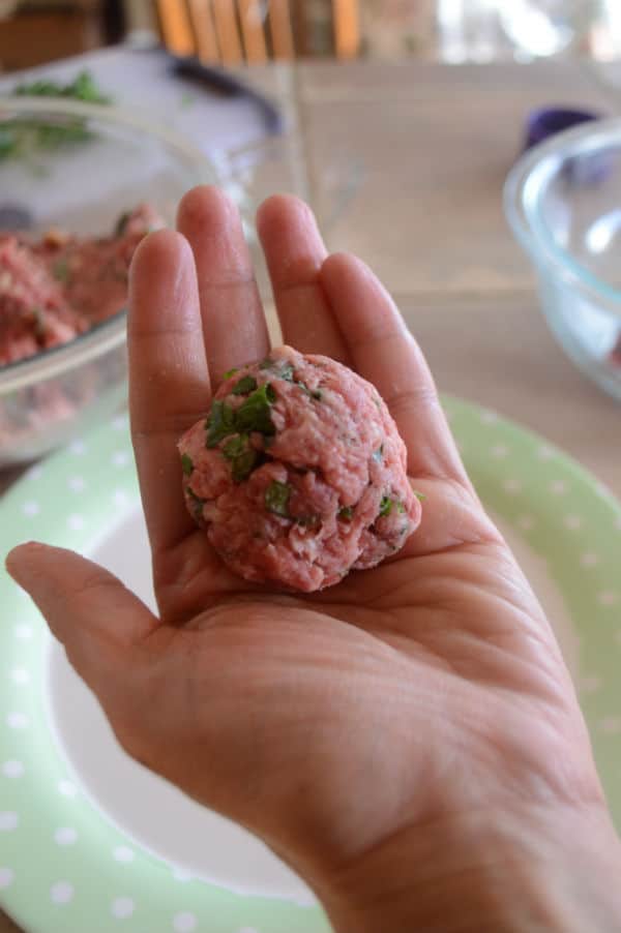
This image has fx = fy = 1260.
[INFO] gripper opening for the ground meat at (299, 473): 5 centimeters
